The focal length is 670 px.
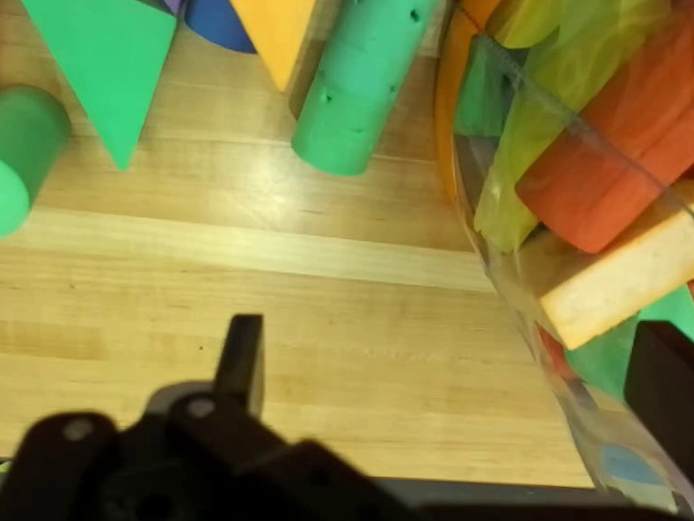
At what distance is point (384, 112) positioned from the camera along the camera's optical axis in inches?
11.42

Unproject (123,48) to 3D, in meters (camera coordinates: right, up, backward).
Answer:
(-0.087, 0.083, -0.260)

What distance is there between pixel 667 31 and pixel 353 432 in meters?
0.322

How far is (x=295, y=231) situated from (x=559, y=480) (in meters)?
0.303

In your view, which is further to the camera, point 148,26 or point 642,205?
point 148,26

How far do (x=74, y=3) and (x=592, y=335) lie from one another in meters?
0.224

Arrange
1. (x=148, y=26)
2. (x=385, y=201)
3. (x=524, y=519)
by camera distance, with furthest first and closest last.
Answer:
(x=385, y=201) → (x=148, y=26) → (x=524, y=519)

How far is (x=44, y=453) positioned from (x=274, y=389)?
32.9 cm

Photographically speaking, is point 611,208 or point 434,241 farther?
point 434,241

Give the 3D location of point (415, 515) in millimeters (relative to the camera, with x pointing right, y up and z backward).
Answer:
(8, -32, -83)

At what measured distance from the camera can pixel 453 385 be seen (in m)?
0.437

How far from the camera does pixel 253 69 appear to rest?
30.5cm

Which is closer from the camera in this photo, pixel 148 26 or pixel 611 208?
pixel 611 208

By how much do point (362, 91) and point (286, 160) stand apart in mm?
68

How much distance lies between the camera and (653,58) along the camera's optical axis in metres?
0.207

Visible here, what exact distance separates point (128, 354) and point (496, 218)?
0.785 feet

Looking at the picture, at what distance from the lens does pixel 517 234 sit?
0.247m

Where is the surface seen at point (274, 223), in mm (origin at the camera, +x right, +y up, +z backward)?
(-38, 20, -352)

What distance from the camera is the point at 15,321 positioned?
37.0 cm

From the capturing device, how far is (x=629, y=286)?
0.228 m

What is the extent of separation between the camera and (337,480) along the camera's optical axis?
0.088 metres

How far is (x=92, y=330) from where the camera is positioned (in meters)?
0.380

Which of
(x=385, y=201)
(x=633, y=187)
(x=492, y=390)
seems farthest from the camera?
(x=492, y=390)
